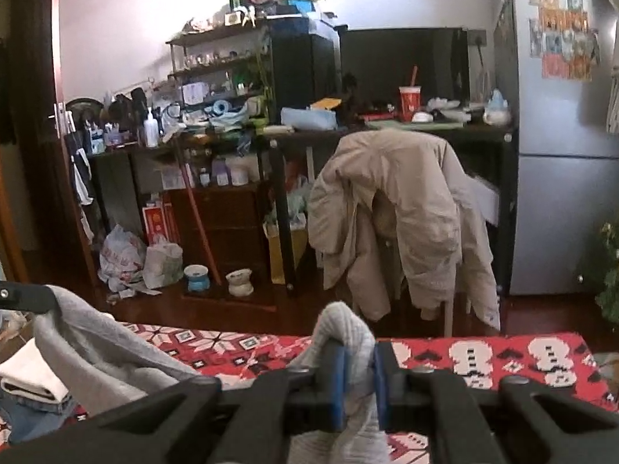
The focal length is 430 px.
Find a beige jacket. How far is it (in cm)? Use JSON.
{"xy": [403, 223], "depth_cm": 119.7}
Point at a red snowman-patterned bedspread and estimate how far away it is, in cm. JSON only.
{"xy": [490, 356], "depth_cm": 63.1}
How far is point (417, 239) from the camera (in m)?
1.186
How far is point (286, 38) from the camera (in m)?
1.672
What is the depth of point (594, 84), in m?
1.383
